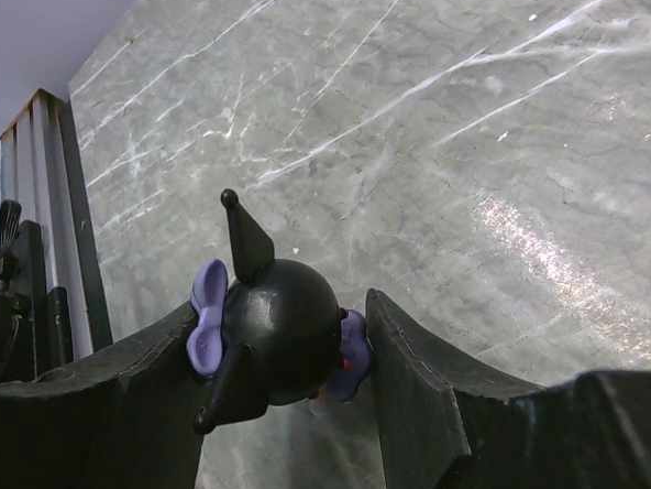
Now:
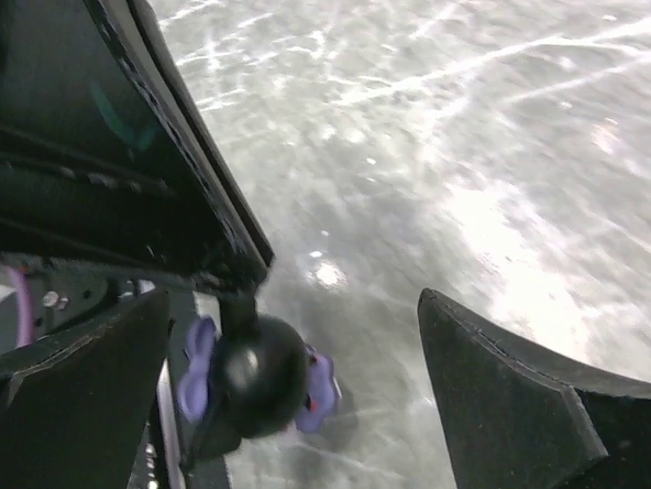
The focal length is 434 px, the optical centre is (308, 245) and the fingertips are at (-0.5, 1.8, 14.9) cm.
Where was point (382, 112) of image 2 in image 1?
[300, 188]
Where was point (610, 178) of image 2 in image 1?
[583, 222]
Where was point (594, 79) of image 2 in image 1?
[531, 96]
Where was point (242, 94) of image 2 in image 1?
[162, 195]
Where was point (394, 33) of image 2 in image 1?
[302, 93]
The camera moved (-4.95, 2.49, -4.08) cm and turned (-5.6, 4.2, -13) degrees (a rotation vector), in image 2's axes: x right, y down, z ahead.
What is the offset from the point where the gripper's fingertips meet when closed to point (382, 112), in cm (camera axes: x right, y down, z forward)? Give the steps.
Same point in image 1: (300, 188)
Lens distortion: small
Without the rotation = (300, 188) rotated by (5.6, -4.2, 13) degrees = (286, 140)
Disparity in x = 286 − 382 = -96 px
Pixels from centre = 286 − 308 = -22 px
Depth = (focal length × move right − pixels from centre × move ahead) ÷ disparity = (434 × (-4.95) − (-22) × (-4.08)) ÷ (-96) = (-2148.3 − 89.76) ÷ (-96) = -2238.06 ÷ (-96) = 23.3 cm
Right of the camera = (x − centre x) × depth ÷ focal length = (382 − 308) × 23.3 ÷ 434 = 4.0 cm
Down from the camera = (y − centre y) × depth ÷ focal length = (112 − 245) × 23.3 ÷ 434 = -7.1 cm
Offset = (right, down, depth) − fingertips = (4.0, -7.1, 23.3) − (-0.5, 1.8, 14.9) = (4.5, -8.9, 8.4) cm
Would the fingertips close on that exact spot? no
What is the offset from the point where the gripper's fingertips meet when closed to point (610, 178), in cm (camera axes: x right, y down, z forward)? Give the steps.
Same point in image 1: (583, 222)
Lens distortion: small
Without the rotation = (583, 222) rotated by (5.6, -4.2, 13) degrees = (544, 238)
Disparity in x = 544 − 610 = -66 px
Pixels from centre = 544 − 308 = 236 px
Depth = (focal length × move right − pixels from centre × move ahead) ÷ disparity = (434 × (-4.95) − 236 × (-4.08)) ÷ (-66) = (-2148.3 − (-962.88)) ÷ (-66) = -1185.42 ÷ (-66) = 18.0 cm
Right of the camera ≈ 12.7 cm
Down from the camera ≈ -2.8 cm
Offset = (right, down, depth) − fingertips = (12.7, -2.8, 18.0) − (-0.5, 1.8, 14.9) = (13.2, -4.6, 3.1) cm
Would the fingertips close on that exact spot? no
